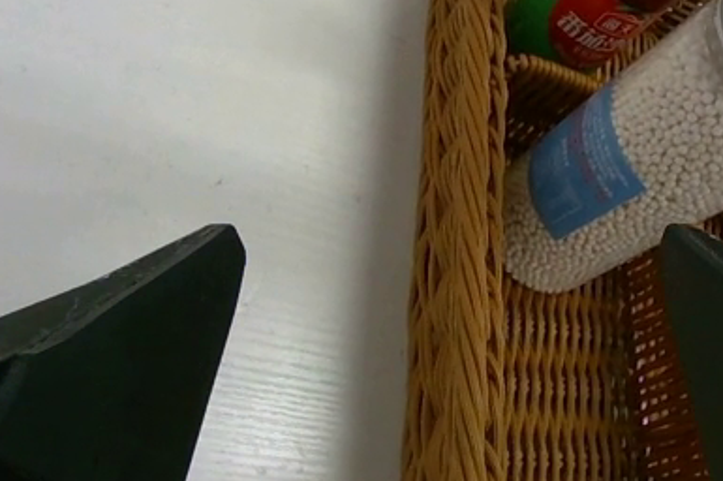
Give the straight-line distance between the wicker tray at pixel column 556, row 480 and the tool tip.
162 mm
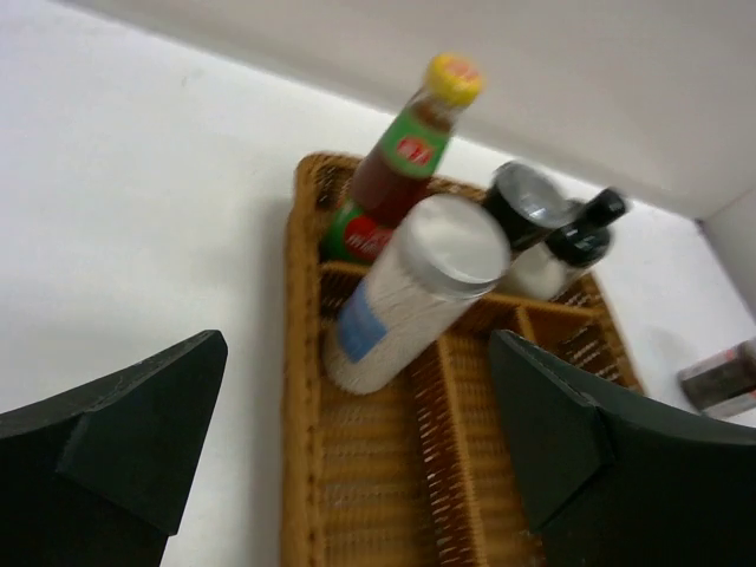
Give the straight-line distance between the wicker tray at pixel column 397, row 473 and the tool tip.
196 mm
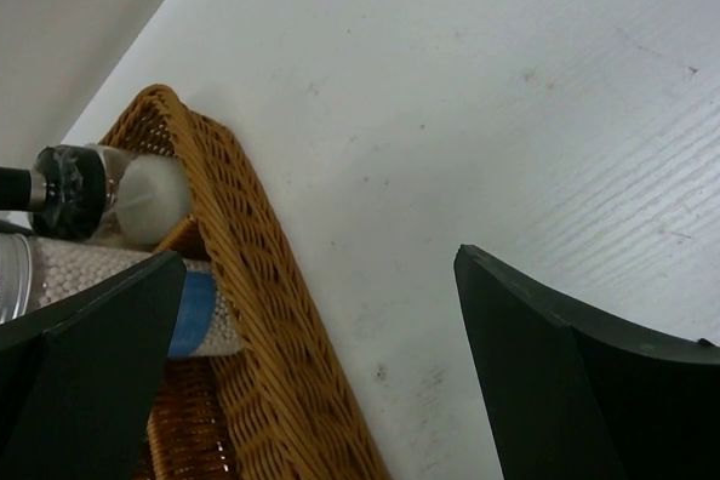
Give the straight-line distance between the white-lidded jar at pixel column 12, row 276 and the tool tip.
141 mm
